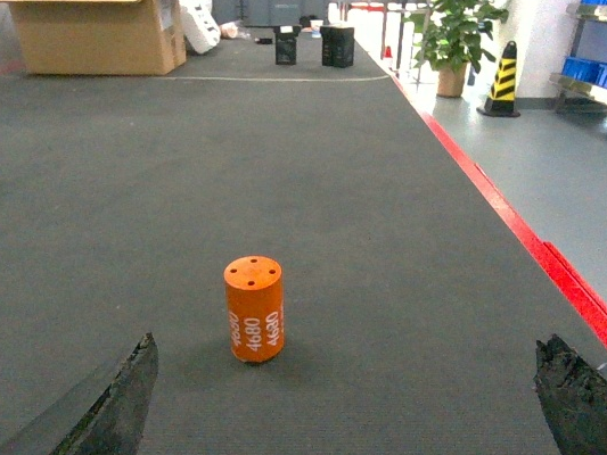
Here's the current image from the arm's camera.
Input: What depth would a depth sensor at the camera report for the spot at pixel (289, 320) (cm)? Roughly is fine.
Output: 42 centimeters.
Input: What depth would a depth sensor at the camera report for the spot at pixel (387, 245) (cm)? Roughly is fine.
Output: 55 centimeters.
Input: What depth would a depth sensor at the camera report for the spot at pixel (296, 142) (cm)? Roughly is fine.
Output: 89 centimeters.
